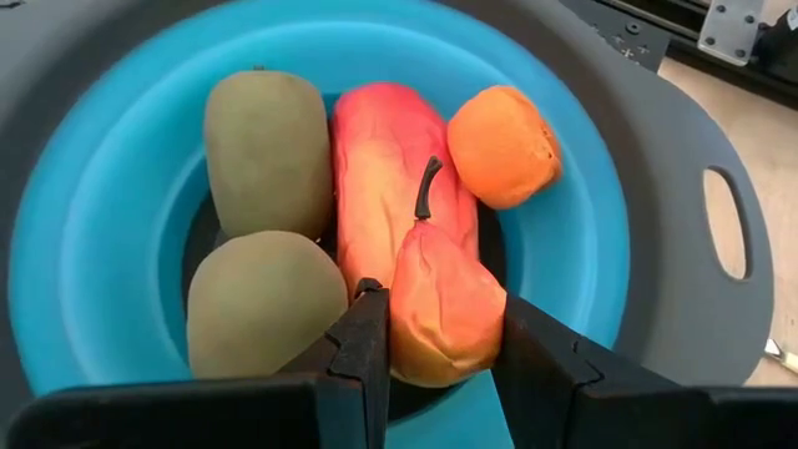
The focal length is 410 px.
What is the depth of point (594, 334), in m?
0.118
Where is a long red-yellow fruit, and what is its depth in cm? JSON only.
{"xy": [380, 176], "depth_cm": 13.7}
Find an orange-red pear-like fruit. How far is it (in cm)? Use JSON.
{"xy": [443, 299], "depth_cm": 8.6}
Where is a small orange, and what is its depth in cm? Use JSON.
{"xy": [501, 145], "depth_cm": 13.1}
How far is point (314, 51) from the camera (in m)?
0.164
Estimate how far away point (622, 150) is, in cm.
12.6
